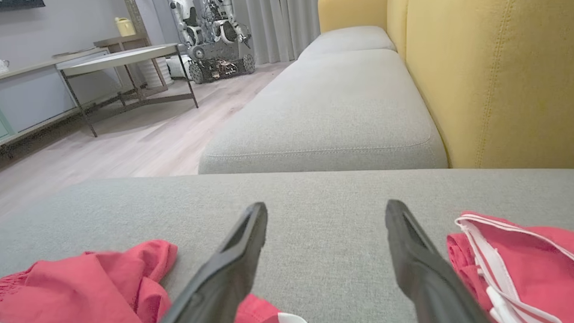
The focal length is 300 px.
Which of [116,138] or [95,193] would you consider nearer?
[95,193]

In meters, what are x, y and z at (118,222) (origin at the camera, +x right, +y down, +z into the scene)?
(-0.227, 0.083, 0.421)

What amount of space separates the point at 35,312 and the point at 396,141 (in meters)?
0.57

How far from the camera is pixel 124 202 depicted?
1.570 feet

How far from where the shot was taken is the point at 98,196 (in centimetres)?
52.8

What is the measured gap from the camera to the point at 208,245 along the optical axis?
0.33 meters

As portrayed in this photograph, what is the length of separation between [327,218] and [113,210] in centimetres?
32.6

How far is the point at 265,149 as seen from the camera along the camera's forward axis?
657 mm

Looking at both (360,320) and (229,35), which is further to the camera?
(229,35)

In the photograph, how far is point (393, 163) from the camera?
0.57 meters

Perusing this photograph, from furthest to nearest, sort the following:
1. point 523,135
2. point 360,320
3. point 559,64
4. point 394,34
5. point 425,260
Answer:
point 394,34 > point 523,135 > point 559,64 > point 360,320 > point 425,260

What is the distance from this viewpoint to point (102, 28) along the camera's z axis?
3.01m

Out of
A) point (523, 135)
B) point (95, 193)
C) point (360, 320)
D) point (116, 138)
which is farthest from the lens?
point (116, 138)

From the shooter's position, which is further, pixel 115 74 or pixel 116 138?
pixel 115 74

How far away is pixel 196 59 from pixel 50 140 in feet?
5.10

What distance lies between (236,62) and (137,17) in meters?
1.03

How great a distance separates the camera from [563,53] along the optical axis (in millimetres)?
380

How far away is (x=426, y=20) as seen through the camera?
2.848 ft

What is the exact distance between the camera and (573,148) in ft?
1.41

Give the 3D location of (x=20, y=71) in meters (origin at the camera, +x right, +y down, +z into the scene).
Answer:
(-1.674, -0.564, 2.047)

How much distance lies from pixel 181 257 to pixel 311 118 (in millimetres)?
464

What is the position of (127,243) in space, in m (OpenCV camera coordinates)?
(-0.190, 0.099, 0.369)

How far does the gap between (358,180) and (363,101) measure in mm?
391
